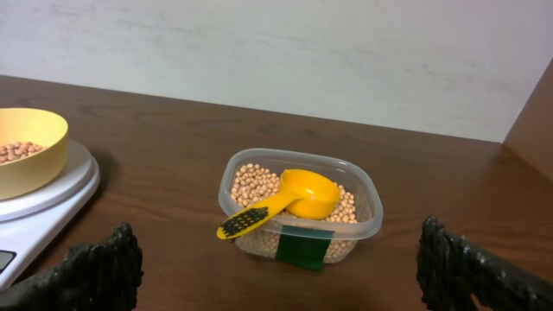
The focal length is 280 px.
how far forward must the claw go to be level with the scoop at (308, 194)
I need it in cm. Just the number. 17.1
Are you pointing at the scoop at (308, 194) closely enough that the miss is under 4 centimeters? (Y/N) N
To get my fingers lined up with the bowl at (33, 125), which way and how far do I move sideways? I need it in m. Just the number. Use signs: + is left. 0.272
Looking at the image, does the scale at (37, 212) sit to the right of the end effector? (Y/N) N
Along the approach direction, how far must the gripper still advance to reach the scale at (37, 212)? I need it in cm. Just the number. 14.8
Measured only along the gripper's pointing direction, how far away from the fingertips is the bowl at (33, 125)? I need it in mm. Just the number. 223
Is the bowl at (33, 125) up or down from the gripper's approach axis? down
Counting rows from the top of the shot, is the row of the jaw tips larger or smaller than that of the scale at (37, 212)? larger
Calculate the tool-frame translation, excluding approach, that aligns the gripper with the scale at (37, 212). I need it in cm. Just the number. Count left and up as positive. [23.1, -9.3]
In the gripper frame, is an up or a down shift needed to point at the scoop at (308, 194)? down
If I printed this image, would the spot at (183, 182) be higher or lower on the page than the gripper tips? higher
